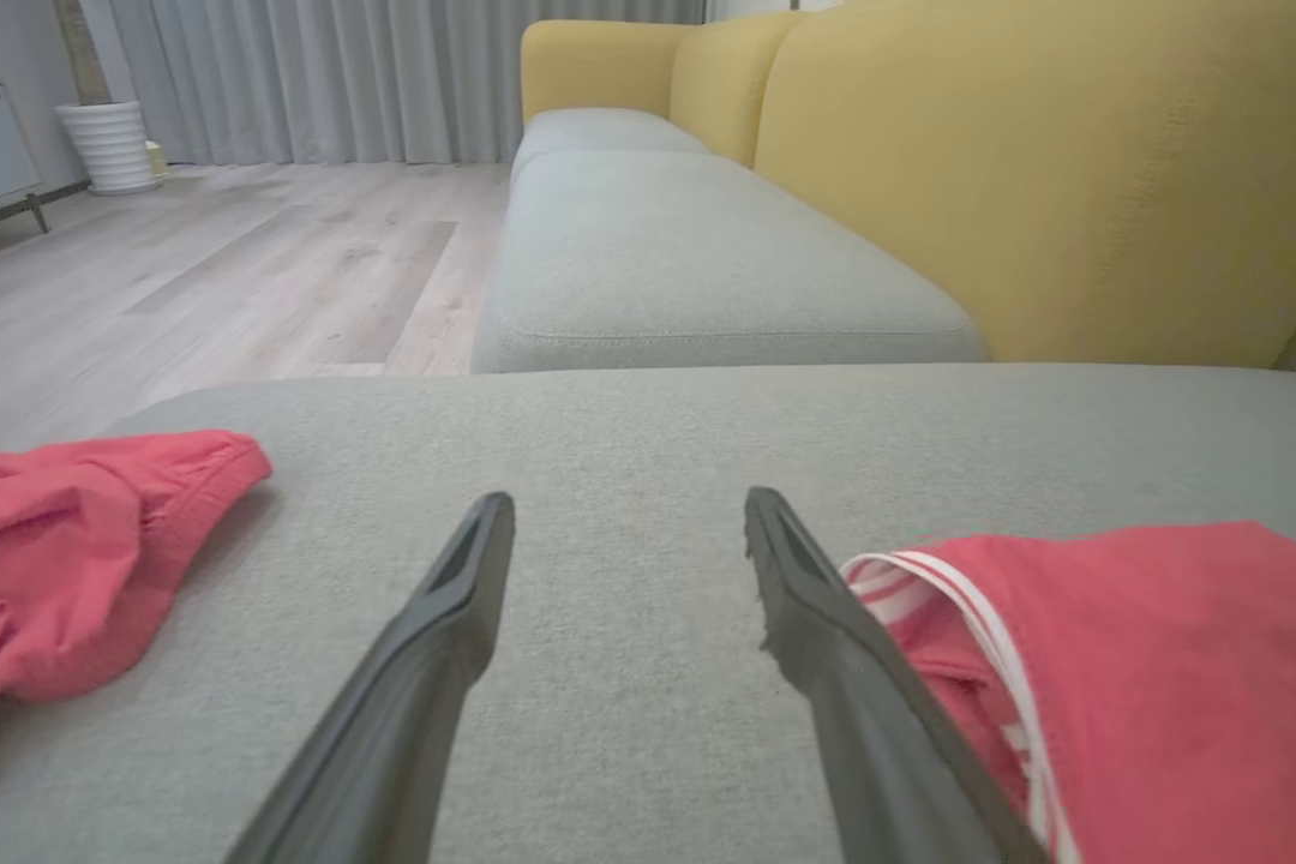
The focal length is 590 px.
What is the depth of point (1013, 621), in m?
0.17
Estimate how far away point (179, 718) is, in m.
0.20
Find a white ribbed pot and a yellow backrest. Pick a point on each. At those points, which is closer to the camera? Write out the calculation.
White ribbed pot: at (105, 127), depth ≈ 243.7 cm
Yellow backrest: at (1113, 160), depth ≈ 52.5 cm
Depths: 52.5 < 243.7
Closer to the camera: yellow backrest
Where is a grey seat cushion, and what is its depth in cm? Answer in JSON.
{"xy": [670, 268], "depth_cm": 66.0}
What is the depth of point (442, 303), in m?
1.55
